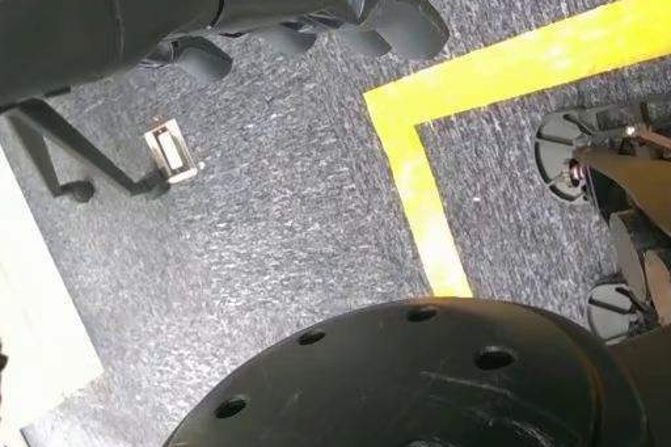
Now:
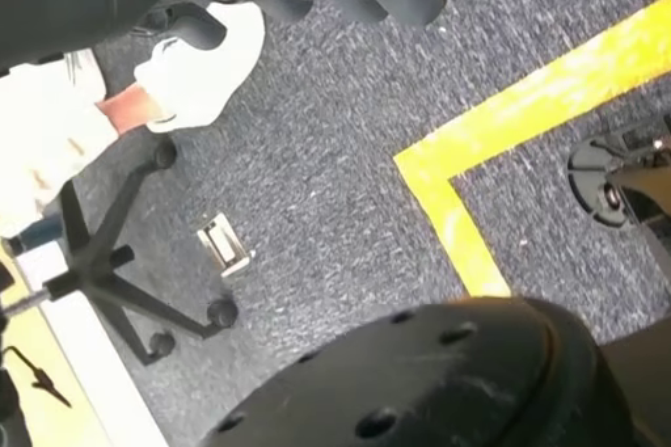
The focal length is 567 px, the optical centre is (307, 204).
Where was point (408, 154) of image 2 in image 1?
[379, 93]
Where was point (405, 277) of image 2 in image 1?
[354, 213]
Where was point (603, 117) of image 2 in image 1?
[581, 92]
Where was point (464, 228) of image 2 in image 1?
[421, 176]
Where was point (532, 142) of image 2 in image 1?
[506, 103]
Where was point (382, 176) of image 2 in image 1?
[348, 110]
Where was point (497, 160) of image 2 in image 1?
[467, 115]
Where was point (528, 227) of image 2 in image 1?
[484, 185]
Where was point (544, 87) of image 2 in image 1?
[530, 50]
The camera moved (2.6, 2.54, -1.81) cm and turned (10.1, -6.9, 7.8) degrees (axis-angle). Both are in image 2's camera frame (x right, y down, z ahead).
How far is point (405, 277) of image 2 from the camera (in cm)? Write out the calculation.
Match in image 1: (354, 213)
Lens distortion: small
Corrected for the turn = (354, 213) rotated by (-10.1, 6.9, -7.8) degrees = (433, 304)
Disparity in x = 433 - 405 = 28 px
Pixels from centre = 433 - 307 = 126 px
Depth = (focal length * move right - pixels from centre * move ahead) / disparity = (567 * 2.6 - 126 * (-1.81)) / 28 = (1474.2 - (-228.06)) / 28 = 1702.26 / 28 = 60.8 cm
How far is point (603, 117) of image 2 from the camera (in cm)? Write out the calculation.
Match in image 1: (581, 92)
Lens distortion: small
Corrected for the turn = (581, 92) rotated by (-10.1, 6.9, -7.8) degrees = (650, 147)
Disparity in x = 650 - 603 = 47 px
Pixels from centre = 650 - 307 = 343 px
Depth = (focal length * move right - pixels from centre * move ahead) / disparity = (567 * 2.6 - 343 * (-1.81)) / 47 = (1474.2 - (-620.83)) / 47 = 2095.03 / 47 = 44.6 cm
